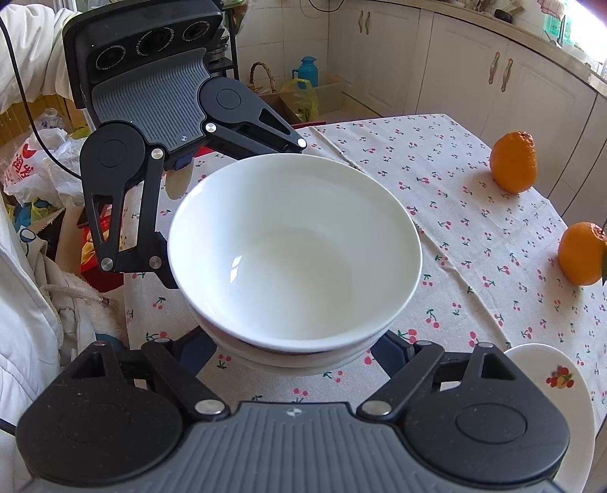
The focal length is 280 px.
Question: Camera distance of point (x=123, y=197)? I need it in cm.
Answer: 13.7

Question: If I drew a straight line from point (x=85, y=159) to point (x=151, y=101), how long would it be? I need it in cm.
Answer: 5.4

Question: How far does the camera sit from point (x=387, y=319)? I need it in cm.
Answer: 9.1

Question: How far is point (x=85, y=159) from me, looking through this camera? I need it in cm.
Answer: 12.1

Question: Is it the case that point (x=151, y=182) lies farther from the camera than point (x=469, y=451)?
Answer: yes

